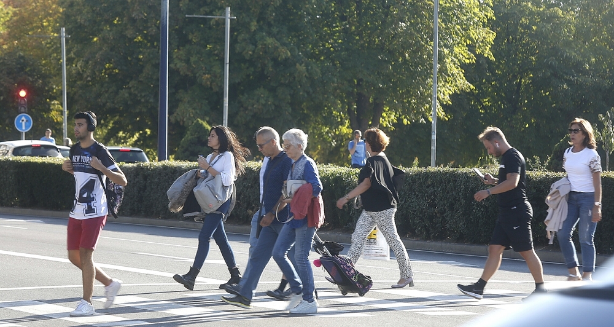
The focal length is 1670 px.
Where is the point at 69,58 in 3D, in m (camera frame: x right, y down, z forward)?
(-11.08, -4.88, 77.62)

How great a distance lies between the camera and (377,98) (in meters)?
74.6

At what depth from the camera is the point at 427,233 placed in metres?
30.0

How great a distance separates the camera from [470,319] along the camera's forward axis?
1453 centimetres

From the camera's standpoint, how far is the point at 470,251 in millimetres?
27922

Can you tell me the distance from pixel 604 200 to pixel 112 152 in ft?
70.6

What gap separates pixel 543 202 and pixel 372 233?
9.31 m

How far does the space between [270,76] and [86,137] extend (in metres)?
52.8

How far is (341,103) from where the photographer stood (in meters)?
73.1

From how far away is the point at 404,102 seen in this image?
74.5 m

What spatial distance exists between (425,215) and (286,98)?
37582 millimetres

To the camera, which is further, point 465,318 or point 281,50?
point 281,50

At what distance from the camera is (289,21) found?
69.7 meters

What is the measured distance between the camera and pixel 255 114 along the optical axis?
67.9 meters

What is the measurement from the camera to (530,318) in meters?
4.33

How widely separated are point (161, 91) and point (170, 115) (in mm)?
25287

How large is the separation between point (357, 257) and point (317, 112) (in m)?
54.9

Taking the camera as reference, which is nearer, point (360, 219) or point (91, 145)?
point (91, 145)

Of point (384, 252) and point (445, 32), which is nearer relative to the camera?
point (384, 252)

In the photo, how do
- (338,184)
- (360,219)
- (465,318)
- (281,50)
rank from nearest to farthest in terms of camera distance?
(465,318) < (360,219) < (338,184) < (281,50)

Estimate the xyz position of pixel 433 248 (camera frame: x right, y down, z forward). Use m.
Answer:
(2.18, 1.46, 28.78)

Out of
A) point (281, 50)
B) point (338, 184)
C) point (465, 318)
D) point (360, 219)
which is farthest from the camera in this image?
point (281, 50)

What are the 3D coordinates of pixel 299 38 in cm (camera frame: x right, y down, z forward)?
(-32, -527, 7025)
